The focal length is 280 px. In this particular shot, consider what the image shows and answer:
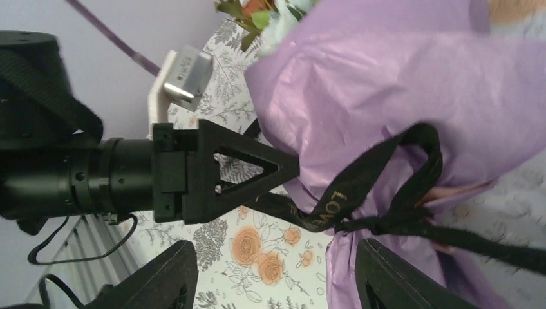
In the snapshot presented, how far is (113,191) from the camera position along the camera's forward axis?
0.624 ft

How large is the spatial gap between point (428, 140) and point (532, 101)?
53 millimetres

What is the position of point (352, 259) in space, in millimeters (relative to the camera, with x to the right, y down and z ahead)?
(52, 68, 183)

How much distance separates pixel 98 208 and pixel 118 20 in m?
0.42

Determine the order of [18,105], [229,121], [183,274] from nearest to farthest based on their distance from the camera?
[183,274] → [18,105] → [229,121]

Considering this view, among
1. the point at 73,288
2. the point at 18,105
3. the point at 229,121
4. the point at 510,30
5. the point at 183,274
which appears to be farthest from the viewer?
the point at 73,288

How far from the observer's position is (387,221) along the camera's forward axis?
17.3cm

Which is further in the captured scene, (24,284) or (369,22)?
(24,284)

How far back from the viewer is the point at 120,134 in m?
0.53

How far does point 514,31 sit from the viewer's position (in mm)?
234

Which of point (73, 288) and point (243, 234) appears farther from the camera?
point (73, 288)

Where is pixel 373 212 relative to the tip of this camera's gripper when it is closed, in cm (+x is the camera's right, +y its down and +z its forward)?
(6.4, 0.3, 8.9)

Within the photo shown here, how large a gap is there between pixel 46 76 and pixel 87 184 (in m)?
0.07

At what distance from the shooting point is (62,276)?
1.633 feet

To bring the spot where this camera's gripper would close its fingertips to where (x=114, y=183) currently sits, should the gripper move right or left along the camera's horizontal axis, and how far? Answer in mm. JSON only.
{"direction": "left", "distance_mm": 112}

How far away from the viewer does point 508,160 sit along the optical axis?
162 mm

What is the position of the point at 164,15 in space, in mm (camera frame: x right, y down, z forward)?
(-208, -269, 520)

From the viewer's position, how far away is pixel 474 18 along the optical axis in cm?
16.6

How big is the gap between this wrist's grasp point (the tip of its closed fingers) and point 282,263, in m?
0.19

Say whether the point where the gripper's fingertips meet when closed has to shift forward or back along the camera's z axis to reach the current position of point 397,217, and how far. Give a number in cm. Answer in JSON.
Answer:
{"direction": "forward", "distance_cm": 7.7}

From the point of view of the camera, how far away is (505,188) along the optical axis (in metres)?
0.19

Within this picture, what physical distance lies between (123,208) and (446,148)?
0.23 m

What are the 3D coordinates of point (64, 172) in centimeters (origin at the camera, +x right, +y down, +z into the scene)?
(-14.0, 1.0, 18.3)

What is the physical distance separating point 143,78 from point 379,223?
20.29 inches

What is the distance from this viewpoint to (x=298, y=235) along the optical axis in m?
0.27

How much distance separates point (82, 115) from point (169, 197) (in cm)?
8.2
